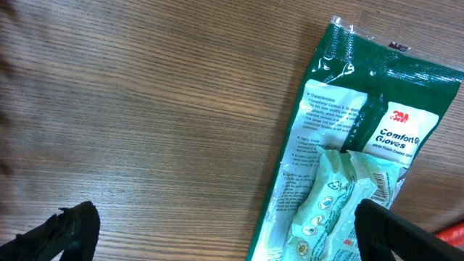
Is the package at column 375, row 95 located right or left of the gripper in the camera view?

right

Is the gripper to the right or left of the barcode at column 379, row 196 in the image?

left

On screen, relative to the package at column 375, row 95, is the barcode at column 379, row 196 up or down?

down

